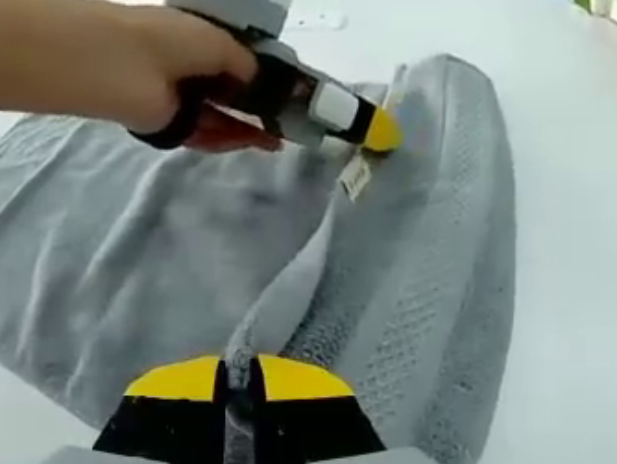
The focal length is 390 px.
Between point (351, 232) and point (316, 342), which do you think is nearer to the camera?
point (316, 342)

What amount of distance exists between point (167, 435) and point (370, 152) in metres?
0.24

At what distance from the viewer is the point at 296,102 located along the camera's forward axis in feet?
0.68

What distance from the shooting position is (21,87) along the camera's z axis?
10.9 cm

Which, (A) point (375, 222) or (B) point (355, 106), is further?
(A) point (375, 222)

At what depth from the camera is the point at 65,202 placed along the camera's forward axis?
0.29 m

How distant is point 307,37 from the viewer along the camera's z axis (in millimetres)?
452

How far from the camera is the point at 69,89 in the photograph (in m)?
0.12

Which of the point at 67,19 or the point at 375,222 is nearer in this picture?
the point at 67,19

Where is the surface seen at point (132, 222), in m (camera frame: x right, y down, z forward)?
(-0.129, -0.005, 0.267)

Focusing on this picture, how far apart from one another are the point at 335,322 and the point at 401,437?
0.226ft

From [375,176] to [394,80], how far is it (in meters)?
0.13

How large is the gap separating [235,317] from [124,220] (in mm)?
125

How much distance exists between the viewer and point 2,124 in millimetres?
438

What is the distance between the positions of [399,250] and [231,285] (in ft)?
0.33

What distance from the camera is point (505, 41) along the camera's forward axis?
1.305 feet

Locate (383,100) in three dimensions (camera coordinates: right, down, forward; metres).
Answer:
(0.070, -0.115, 0.334)

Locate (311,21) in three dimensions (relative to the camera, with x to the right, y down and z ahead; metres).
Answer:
(0.014, -0.291, 0.490)

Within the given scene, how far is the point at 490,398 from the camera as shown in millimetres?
168

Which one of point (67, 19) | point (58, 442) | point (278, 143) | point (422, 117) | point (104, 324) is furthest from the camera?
point (422, 117)

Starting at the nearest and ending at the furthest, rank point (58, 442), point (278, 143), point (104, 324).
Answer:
point (58, 442)
point (104, 324)
point (278, 143)

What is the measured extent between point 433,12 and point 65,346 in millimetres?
575

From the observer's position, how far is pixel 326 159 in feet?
0.95
